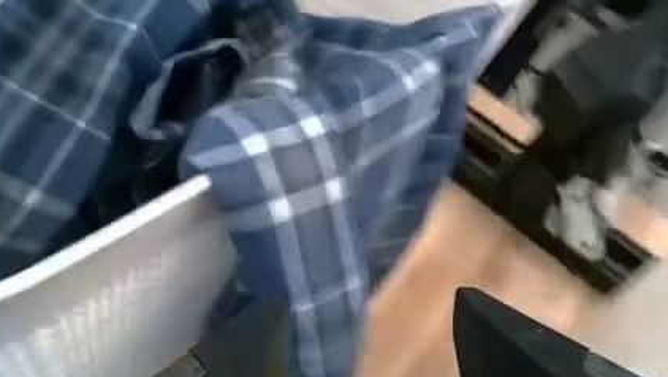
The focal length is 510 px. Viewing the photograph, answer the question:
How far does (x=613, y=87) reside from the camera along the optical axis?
39.0cm

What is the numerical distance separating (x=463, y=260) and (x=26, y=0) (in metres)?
0.359

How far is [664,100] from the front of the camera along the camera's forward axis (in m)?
0.406

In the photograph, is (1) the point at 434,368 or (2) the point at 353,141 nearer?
(2) the point at 353,141

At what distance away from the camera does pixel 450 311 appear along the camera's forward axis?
1.286 feet

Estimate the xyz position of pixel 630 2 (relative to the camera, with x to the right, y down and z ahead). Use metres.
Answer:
(0.388, -0.242, 0.696)

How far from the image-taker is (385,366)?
13.46 inches

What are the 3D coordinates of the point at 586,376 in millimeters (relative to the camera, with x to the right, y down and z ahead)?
(33, 25, 66)

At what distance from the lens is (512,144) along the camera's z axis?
511 mm

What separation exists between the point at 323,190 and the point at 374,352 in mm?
236

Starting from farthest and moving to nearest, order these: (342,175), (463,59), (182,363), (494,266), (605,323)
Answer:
(494,266)
(605,323)
(463,59)
(342,175)
(182,363)

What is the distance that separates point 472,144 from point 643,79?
16.3cm

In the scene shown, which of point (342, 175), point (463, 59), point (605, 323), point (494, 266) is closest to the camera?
point (342, 175)

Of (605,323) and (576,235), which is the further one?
(576,235)

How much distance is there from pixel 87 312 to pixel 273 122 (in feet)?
0.212

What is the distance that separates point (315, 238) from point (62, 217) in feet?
0.283

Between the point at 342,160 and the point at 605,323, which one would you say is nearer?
the point at 342,160

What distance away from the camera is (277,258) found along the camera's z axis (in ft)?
0.442

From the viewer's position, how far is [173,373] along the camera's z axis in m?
0.066

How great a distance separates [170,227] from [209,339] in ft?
0.159

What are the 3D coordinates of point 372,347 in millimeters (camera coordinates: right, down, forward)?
(27, 110, 349)

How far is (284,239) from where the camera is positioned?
5.29 inches

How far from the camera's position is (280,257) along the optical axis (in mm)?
135
